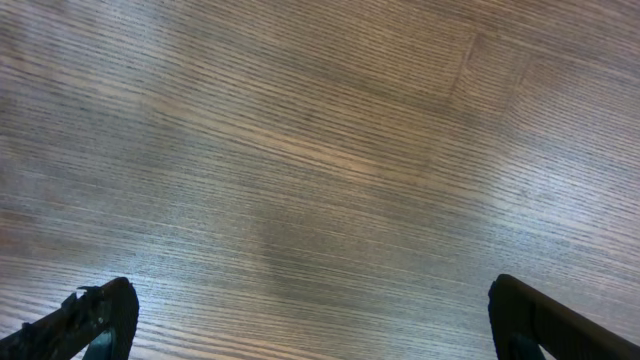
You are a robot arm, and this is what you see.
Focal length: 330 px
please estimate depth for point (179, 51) Around 17.1 centimetres
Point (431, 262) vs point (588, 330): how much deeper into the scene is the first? Around 14.7 centimetres
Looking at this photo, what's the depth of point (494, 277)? Around 21.7 centimetres
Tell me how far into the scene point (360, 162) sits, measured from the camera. Around 19.2 centimetres
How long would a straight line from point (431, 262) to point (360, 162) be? Around 8.2 centimetres
